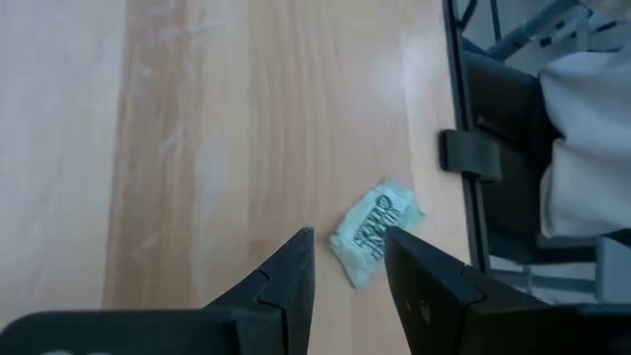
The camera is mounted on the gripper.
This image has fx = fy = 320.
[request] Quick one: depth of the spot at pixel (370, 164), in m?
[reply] 0.167 m.
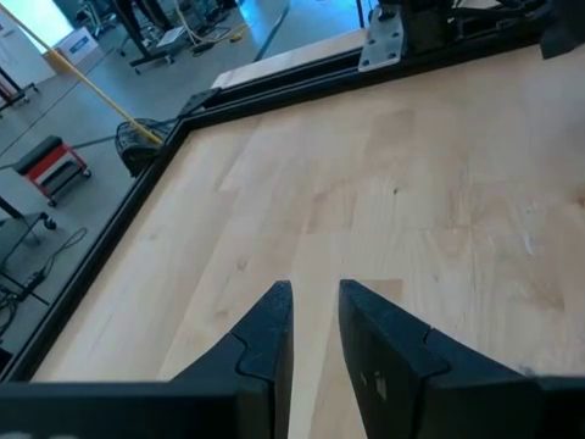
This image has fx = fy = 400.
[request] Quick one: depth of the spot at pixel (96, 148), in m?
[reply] 3.356 m.
